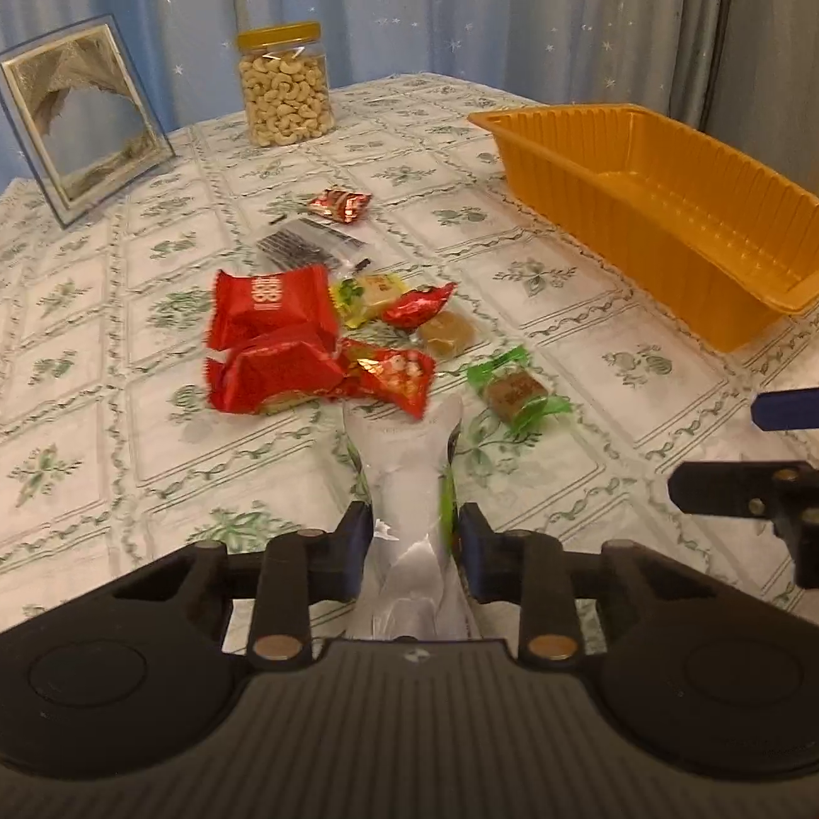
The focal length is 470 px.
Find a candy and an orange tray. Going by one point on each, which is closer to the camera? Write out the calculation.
Candy: pixel (419, 305), depth ≈ 22.7 cm
Orange tray: pixel (737, 248), depth ≈ 30.3 cm
Depths: 22.7 < 30.3
Closer: candy
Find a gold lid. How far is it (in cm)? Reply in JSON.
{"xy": [296, 32], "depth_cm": 36.8}
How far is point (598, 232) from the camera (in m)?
0.269
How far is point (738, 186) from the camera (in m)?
0.299
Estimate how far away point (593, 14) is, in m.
0.797
